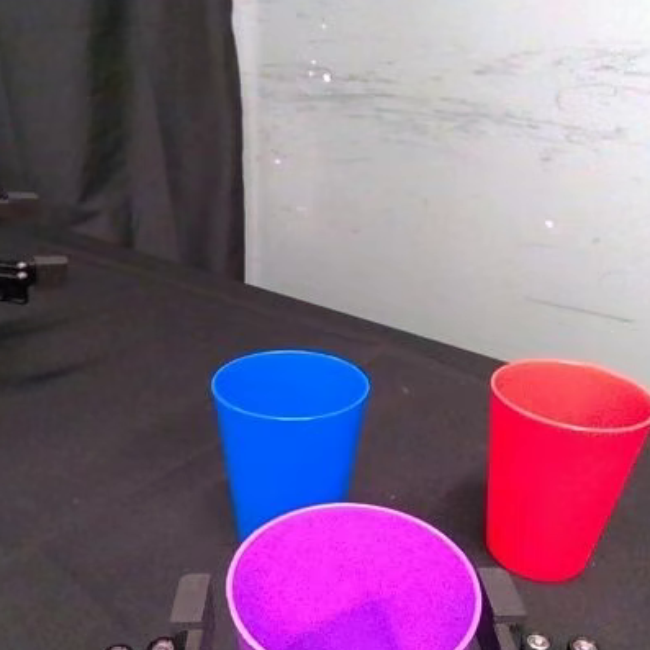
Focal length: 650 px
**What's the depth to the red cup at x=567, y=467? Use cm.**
Approx. 24.1 centimeters

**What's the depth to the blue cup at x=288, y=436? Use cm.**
Approx. 23.7 centimeters

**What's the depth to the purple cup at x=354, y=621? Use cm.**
Approx. 19.0 centimeters

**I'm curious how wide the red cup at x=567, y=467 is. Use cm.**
Approx. 5.6 centimeters

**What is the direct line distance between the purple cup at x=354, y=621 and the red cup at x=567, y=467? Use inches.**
Approx. 4.2 inches

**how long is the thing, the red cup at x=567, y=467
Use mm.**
Approx. 94 millimeters

